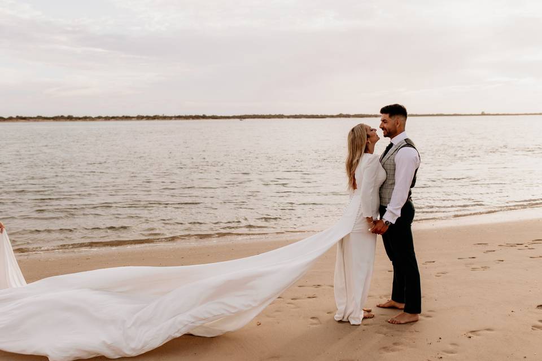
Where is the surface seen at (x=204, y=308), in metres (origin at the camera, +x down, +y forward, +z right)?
(1.13, 3.91, -0.58)

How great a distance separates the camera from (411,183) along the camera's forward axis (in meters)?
4.34

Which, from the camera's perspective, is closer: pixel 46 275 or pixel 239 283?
pixel 239 283

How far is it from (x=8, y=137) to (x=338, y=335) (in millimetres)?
71165

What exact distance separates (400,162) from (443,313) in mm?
1766

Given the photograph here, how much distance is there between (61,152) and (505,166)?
32.4 metres

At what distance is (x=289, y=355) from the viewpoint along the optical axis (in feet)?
12.9

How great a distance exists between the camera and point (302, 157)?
3284 cm

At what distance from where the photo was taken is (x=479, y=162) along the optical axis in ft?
91.4

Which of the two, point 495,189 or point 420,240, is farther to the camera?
point 495,189

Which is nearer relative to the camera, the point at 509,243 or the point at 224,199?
the point at 509,243

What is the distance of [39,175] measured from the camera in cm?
2191

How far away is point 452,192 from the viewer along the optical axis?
16.1 m

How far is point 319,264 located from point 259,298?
3.00 m

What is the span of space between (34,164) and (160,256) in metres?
23.0

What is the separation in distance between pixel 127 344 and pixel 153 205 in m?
10.5

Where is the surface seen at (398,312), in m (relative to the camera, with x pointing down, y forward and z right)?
(1.45, 4.86, 1.39)

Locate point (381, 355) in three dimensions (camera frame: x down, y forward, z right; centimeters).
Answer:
(152, 386, 96)

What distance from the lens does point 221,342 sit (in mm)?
4168

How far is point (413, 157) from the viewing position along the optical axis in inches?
165

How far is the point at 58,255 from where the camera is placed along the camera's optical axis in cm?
860

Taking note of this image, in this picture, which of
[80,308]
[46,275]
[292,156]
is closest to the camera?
[80,308]

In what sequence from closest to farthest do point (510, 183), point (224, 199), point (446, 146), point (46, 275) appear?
point (46, 275)
point (224, 199)
point (510, 183)
point (446, 146)
